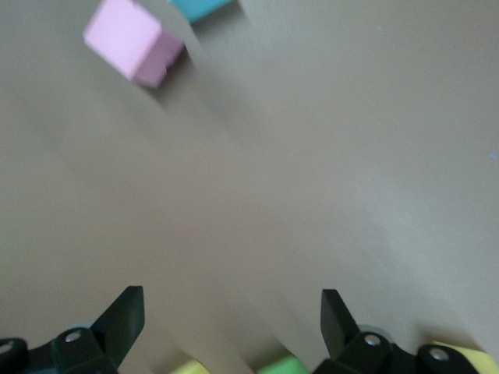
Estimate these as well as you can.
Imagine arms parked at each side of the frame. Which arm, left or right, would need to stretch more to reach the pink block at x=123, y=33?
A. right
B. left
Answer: A. right
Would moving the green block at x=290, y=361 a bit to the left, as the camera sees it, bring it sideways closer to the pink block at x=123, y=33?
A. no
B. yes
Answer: B. yes
